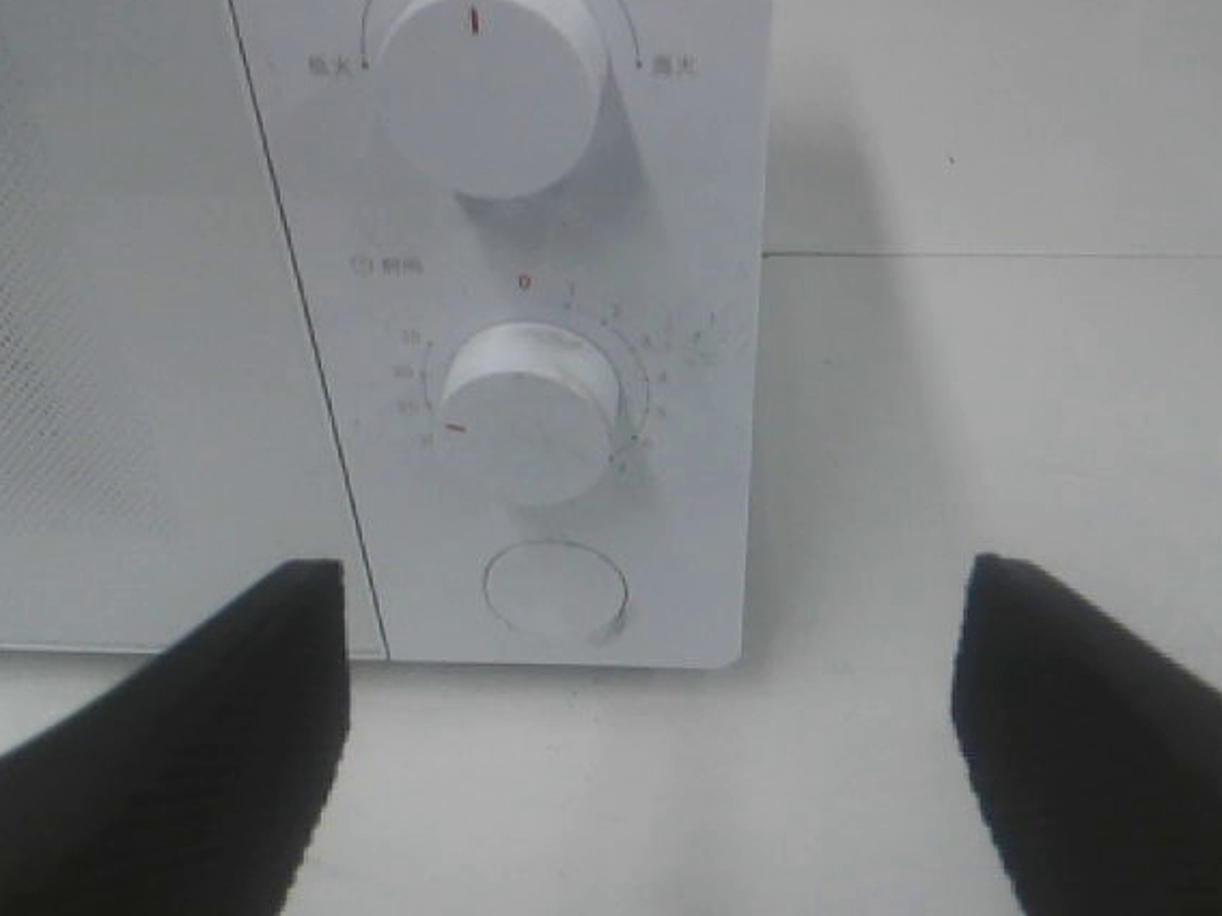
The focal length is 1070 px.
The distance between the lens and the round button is 10 inches.
